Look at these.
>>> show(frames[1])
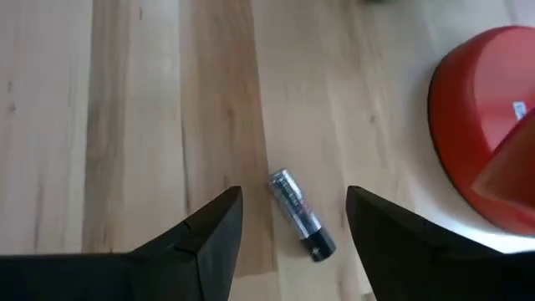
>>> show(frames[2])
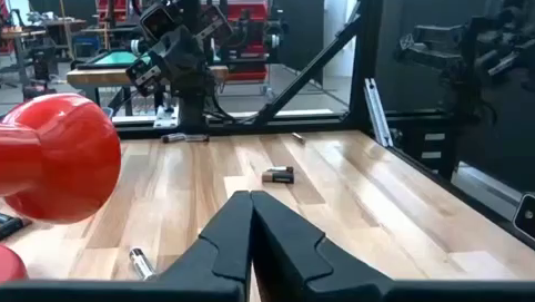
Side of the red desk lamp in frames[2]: left.
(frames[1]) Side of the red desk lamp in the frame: right.
